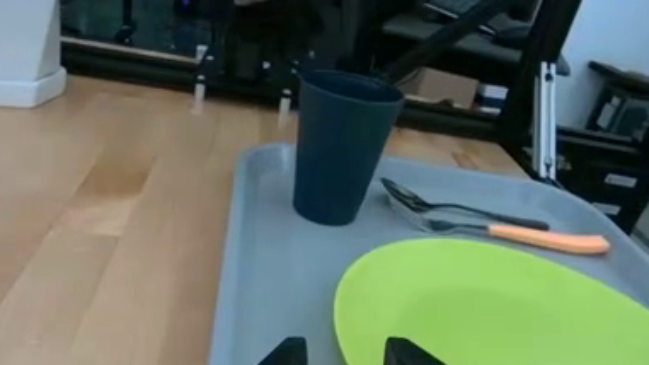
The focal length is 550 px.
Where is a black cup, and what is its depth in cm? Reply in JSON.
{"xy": [350, 104], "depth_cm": 40.4}
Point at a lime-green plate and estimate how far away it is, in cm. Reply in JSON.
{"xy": [569, 352], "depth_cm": 36.4}
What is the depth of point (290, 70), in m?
0.70
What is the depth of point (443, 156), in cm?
68.3
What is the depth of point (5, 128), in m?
0.51
